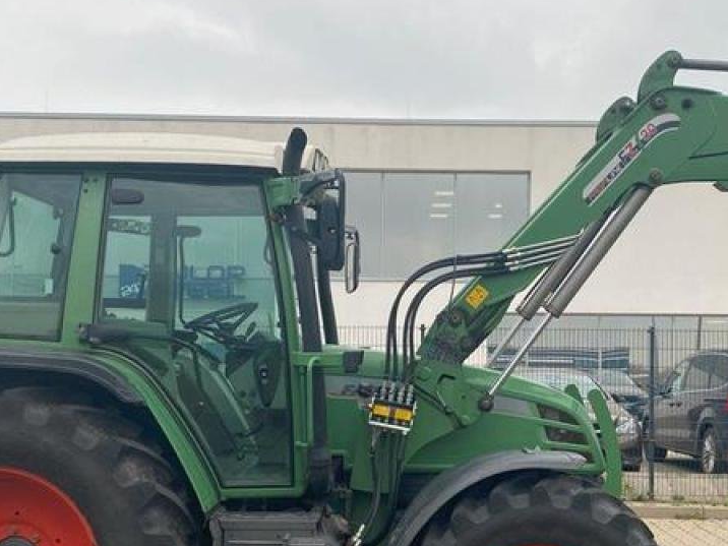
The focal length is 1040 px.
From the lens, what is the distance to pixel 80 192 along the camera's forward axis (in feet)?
15.8

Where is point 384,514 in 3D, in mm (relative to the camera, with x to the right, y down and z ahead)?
(98, 1146, 4855)

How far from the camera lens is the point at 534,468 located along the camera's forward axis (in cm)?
446

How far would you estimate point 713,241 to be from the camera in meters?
24.4

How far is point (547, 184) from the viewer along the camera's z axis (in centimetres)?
2403

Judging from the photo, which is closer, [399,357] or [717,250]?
[399,357]

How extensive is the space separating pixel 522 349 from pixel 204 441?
155 cm

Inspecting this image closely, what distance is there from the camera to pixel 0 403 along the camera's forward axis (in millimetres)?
4368

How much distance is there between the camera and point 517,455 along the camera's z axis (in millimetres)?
4623

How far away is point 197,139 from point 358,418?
1500 millimetres

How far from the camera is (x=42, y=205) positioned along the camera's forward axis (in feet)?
15.9

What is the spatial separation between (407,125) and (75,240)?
66.0 ft

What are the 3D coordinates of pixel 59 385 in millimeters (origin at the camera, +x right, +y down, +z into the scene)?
(-1333, 497, 4580)

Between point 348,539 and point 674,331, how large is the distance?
910 cm

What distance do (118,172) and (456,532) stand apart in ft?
7.26

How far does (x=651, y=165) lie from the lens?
494 centimetres

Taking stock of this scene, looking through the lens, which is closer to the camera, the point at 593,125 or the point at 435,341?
the point at 435,341

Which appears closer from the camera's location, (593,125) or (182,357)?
(182,357)

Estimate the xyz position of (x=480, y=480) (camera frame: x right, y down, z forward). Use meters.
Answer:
(0.50, 0.89, 4.40)

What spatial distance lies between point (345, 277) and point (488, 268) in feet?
2.69

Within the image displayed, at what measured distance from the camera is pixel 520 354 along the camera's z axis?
4.91 metres
